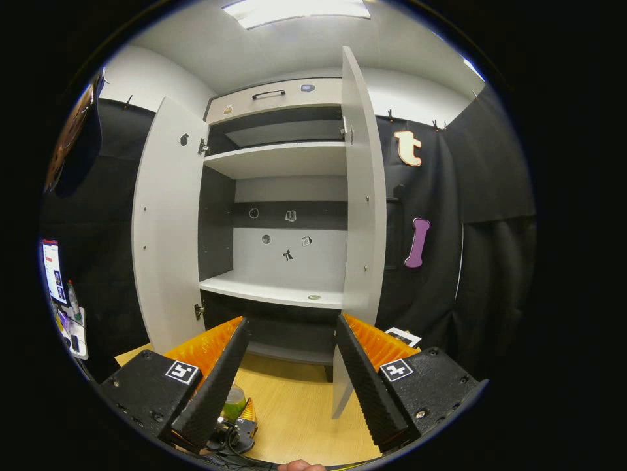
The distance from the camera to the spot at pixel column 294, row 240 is 0.771 m.
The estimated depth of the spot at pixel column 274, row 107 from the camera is 0.488 m.
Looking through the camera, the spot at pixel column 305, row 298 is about 0.481 m away.
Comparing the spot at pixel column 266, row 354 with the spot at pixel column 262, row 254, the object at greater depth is the spot at pixel column 262, row 254.
